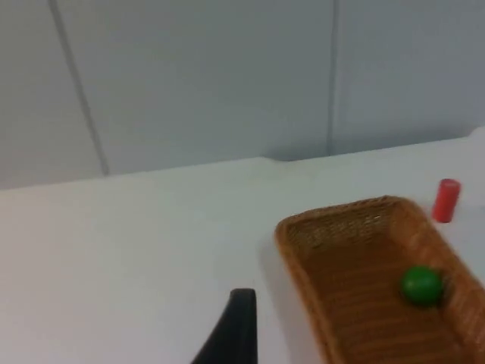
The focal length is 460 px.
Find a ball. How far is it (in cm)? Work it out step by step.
Position in the image: (421, 285)
Edges: (422, 265), (422, 306)
Size in the image = 306 - 265 = 41 px
True size ≈ 4.6 cm
Depth = focal length * true size / size in the image = 460 * 4.6 / 41 = 51.6 cm
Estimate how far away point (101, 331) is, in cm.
54.7
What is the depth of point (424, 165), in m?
0.82
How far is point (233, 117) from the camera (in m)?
0.80
